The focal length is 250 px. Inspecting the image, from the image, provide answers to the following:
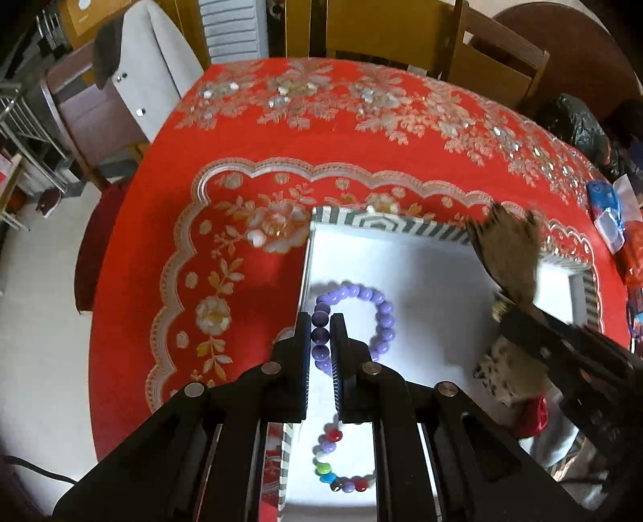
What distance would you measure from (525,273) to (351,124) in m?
0.21

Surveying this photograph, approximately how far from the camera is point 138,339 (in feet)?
0.49

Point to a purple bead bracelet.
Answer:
(371,313)

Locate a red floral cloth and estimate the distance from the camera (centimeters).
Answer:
[249, 169], 20.4 centimeters

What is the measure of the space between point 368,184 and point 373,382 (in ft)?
0.56

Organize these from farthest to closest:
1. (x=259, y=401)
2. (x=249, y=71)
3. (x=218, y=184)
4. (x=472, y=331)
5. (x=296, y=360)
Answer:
(x=249, y=71) > (x=218, y=184) > (x=472, y=331) > (x=296, y=360) > (x=259, y=401)

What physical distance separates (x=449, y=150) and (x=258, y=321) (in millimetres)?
261

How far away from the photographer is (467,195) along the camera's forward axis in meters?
0.21

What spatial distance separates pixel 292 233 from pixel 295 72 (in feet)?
0.83

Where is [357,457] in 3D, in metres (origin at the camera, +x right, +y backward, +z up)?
(0.027, -0.129, -0.134)

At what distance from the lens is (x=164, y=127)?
0.23m

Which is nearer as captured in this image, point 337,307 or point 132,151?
point 337,307

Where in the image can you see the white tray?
(402, 235)

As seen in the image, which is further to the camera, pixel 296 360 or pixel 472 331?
pixel 472 331

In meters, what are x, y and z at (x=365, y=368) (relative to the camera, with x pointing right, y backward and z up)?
(0.016, -0.079, -0.037)

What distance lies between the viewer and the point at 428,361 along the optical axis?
0.15 m

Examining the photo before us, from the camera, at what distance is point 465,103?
0.911 feet

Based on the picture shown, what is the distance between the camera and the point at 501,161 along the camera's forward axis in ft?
0.78

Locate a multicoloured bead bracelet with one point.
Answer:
(335, 461)

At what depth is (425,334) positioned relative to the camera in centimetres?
16.1

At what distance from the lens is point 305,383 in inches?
3.04
